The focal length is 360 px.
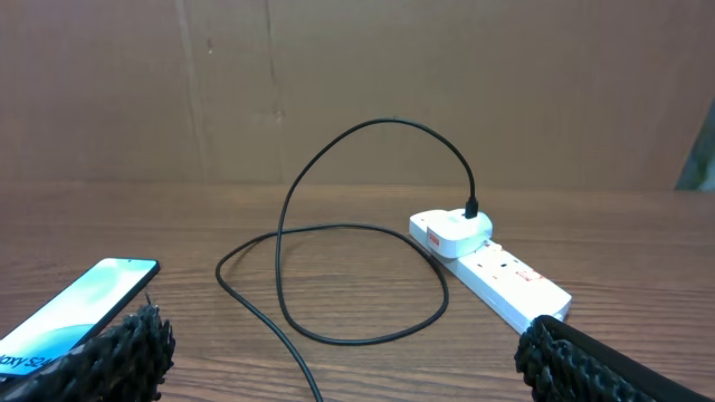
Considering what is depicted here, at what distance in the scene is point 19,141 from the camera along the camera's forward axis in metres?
0.663

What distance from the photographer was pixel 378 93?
572 mm

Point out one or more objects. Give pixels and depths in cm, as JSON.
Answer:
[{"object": "white adapter", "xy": [453, 230], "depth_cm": 38.9}, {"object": "socket", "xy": [497, 274], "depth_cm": 36.5}, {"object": "brown board", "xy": [336, 89], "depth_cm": 57.6}]

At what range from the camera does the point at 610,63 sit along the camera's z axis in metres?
0.524

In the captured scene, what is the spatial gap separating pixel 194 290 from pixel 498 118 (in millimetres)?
496

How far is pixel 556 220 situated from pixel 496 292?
0.232 metres

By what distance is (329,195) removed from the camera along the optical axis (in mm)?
595

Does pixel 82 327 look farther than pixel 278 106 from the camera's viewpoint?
No

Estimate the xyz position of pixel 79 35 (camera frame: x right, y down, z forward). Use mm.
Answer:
(-437, -263, 571)

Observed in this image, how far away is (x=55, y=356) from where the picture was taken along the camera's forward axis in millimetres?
303

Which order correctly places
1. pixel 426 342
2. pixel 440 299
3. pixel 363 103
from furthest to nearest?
pixel 363 103 > pixel 440 299 > pixel 426 342

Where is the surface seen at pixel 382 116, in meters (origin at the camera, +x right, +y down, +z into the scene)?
(0.046, -0.135, 0.588)

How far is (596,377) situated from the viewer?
0.070 metres

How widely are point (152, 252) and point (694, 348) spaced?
0.569 metres

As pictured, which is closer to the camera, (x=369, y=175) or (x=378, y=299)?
(x=378, y=299)

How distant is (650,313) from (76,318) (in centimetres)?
55.3

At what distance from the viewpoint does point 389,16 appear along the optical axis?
52.5cm

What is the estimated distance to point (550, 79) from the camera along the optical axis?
54.1 cm
